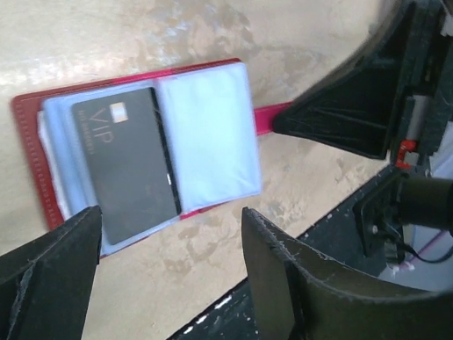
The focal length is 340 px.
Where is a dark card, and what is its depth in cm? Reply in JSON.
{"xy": [118, 126], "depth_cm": 19.9}
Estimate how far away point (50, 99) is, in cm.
17.6
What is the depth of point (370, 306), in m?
0.047
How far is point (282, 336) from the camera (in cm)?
8.8
